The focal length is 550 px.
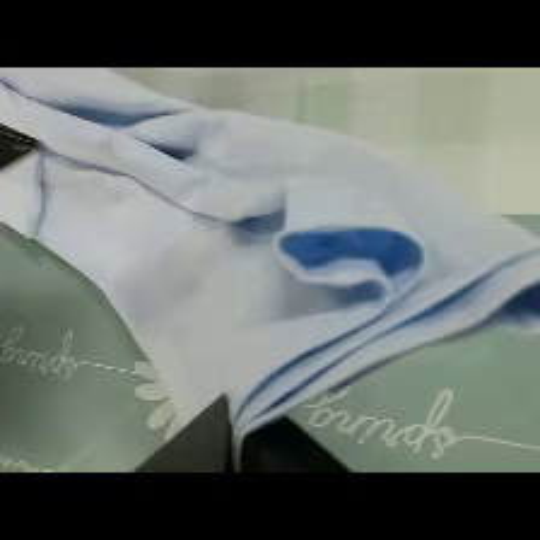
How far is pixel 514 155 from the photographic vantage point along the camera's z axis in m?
0.315

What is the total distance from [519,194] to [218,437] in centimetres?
25.4

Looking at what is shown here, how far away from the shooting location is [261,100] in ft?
1.254

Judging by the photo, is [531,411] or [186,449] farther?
[531,411]

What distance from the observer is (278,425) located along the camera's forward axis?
0.532 feet

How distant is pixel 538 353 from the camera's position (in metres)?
0.324

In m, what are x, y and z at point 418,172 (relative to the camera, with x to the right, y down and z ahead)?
(0.113, -0.078, 0.339)

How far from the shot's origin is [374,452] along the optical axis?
14.53 inches

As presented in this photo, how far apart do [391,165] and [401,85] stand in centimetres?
4.8

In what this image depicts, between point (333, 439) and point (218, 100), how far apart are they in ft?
0.839

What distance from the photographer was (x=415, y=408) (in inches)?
14.06

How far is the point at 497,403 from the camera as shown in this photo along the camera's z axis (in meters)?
0.335

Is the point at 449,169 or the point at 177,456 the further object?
the point at 449,169

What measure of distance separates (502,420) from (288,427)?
0.229 m

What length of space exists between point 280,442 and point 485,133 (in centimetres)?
25.4

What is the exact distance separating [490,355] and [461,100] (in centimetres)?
15.3

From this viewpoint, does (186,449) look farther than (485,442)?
No

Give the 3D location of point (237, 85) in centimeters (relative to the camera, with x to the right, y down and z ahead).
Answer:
(0.2, -15.1, 39.0)

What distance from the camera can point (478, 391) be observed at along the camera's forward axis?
1.115ft

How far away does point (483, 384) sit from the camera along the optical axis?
0.339 meters

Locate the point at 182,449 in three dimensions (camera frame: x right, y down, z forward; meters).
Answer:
(-0.014, 0.039, 0.143)
